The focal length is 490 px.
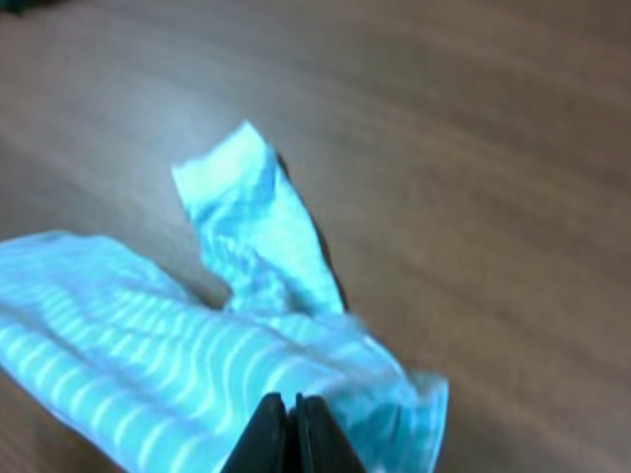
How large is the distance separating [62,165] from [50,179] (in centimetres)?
1.4

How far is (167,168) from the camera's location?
354mm

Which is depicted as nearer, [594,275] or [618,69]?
[594,275]

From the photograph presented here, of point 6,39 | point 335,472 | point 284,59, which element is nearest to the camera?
point 335,472

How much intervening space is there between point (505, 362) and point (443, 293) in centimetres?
5.1

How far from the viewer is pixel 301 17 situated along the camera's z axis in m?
0.367

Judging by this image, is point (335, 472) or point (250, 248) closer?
point (335, 472)

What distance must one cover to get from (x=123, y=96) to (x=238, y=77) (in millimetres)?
95

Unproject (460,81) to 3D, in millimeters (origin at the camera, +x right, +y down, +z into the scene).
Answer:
(97, -104, 329)

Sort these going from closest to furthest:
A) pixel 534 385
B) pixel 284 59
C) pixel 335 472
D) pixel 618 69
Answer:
1. pixel 335 472
2. pixel 534 385
3. pixel 618 69
4. pixel 284 59

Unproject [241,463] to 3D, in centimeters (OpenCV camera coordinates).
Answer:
(-1.0, 3.0, 6.4)

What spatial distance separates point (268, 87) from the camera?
1.167ft

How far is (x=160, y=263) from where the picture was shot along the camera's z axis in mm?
334

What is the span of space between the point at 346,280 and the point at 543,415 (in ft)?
0.434

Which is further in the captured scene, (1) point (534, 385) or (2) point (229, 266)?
(2) point (229, 266)

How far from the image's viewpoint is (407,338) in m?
0.291

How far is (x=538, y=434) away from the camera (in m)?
0.265

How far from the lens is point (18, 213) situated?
36.8cm

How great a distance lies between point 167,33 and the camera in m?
0.387

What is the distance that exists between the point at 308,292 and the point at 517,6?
0.792 feet

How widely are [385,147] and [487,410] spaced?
0.565ft

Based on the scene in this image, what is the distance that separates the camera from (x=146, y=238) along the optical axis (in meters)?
0.341

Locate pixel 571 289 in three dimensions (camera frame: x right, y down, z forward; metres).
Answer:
(0.146, 0.030, 0.281)
